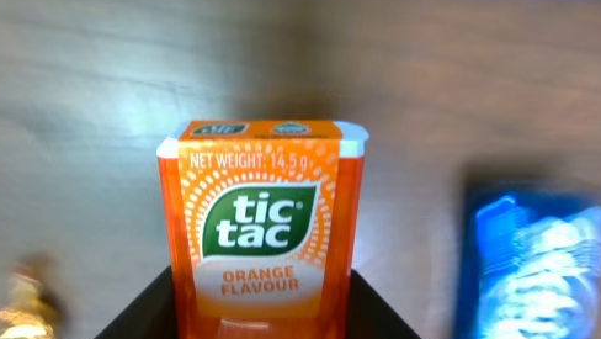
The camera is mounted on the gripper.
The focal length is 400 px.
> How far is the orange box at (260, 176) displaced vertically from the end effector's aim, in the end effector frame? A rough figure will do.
4 cm up.
